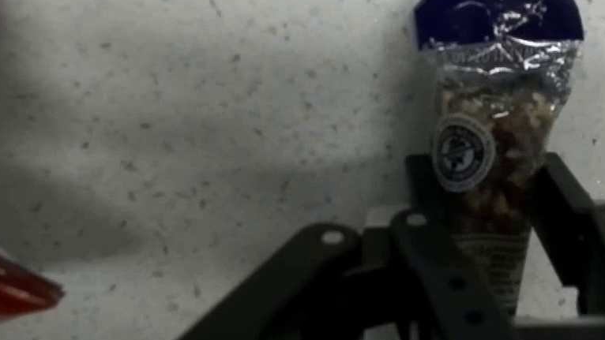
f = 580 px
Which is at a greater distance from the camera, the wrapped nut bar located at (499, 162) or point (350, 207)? point (350, 207)
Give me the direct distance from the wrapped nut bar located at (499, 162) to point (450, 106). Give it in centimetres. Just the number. 1.9
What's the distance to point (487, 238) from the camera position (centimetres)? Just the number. 14.6
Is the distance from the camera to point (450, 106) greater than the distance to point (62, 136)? no
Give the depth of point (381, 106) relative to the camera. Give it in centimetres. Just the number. 16.4
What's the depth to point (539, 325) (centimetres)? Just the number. 9.1
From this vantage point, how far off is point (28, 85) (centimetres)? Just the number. 16.9
